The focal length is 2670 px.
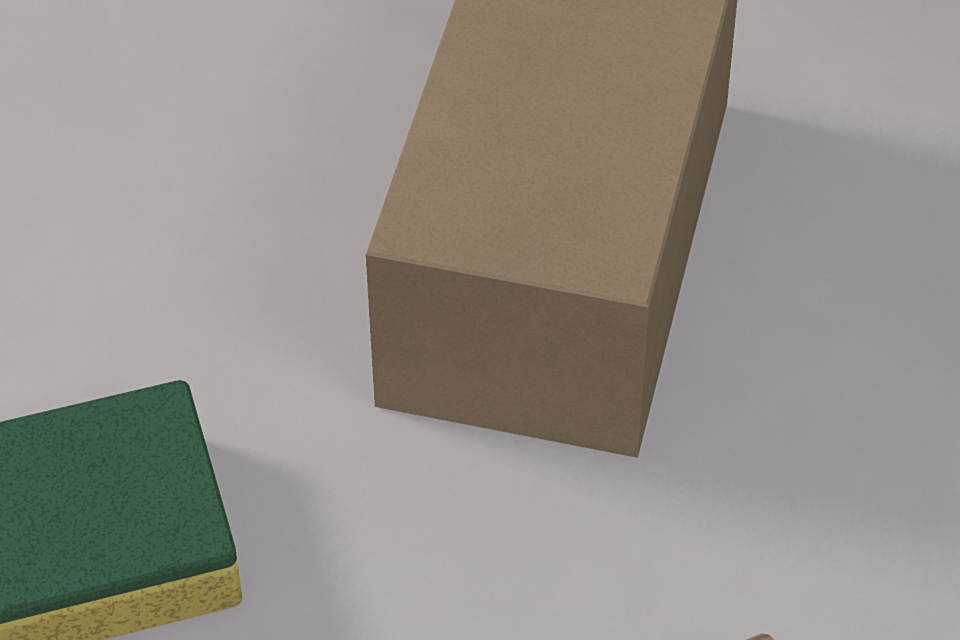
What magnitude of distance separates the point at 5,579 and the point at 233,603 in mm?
61

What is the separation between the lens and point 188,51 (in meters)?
0.830

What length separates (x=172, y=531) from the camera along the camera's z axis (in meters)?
0.688

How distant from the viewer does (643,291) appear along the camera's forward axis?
2.240ft

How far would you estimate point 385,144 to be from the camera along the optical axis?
2.643ft

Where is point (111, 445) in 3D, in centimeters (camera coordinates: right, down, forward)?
(-9.7, 3.3, 70.5)

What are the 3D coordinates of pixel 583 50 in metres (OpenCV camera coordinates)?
(0.029, -0.074, 0.736)

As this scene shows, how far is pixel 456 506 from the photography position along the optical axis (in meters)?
0.724

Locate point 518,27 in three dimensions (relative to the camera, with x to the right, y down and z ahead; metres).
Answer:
(0.011, -0.081, 0.741)

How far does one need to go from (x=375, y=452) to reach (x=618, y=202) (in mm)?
100

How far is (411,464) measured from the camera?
0.732 metres

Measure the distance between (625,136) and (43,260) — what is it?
180mm

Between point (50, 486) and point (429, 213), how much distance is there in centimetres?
12.2

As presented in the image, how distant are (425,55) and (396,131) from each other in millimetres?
33

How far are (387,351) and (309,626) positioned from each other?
0.078m

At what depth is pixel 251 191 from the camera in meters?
0.794

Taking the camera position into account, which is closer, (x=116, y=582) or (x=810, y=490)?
(x=116, y=582)

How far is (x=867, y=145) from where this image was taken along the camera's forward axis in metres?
0.804

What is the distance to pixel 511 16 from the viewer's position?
744 mm
